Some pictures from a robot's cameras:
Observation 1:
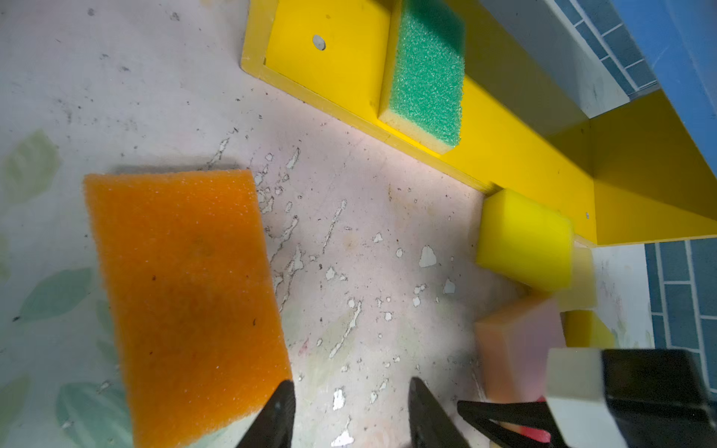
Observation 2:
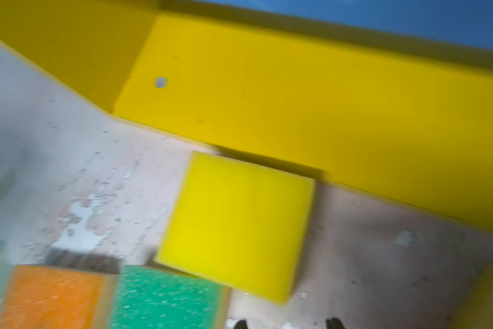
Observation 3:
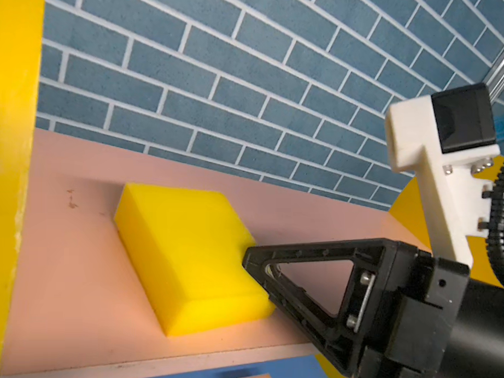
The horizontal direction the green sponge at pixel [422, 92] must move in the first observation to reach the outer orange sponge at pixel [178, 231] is left.
